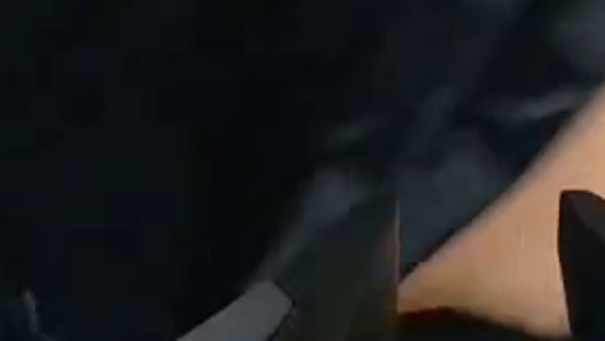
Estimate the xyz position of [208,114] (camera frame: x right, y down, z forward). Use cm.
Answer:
(-2.8, -1.8, 23.0)

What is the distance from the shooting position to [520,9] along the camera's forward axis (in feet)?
0.70

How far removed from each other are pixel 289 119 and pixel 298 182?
2.0cm

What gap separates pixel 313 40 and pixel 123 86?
0.06 metres

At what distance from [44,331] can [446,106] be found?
0.451 feet

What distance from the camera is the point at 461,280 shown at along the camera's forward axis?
0.23 m

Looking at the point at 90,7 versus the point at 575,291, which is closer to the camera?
the point at 575,291

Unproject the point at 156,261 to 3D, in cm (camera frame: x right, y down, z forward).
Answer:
(-4.3, 2.7, 22.8)

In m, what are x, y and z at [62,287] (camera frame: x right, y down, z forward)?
(-0.070, 0.034, 0.231)

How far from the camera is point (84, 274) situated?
23.0cm

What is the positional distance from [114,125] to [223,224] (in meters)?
0.05

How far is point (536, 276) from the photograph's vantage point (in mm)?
233

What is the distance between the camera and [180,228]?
22.9cm

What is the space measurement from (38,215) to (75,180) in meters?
0.01

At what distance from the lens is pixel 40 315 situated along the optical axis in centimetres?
23.1

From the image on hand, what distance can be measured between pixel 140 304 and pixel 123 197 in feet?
0.11

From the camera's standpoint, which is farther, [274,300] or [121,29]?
[121,29]

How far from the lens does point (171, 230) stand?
0.23 m

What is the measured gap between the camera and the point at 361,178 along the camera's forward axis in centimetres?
21.8

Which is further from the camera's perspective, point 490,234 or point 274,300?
point 490,234

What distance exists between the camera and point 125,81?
0.770ft
